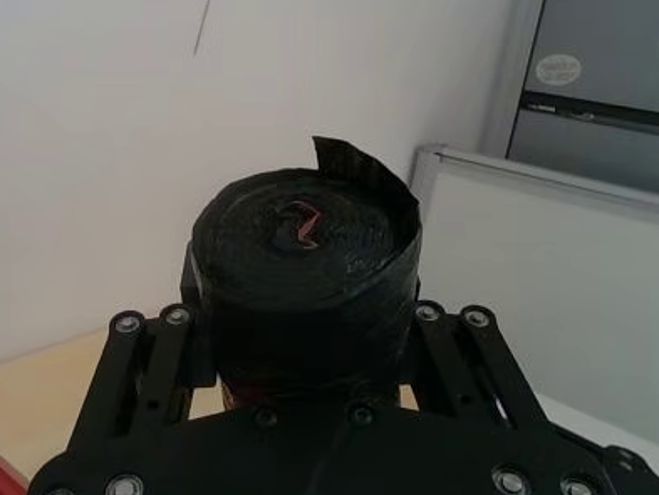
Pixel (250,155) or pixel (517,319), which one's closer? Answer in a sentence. Between pixel (517,319) and pixel (250,155), the one that comes first in depth is pixel (250,155).
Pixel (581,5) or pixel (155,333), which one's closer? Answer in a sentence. Between pixel (155,333) and pixel (581,5), the one that comes first in depth is pixel (155,333).
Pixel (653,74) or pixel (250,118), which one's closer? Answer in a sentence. Between pixel (250,118) and pixel (653,74), the one that comes first in depth is pixel (250,118).
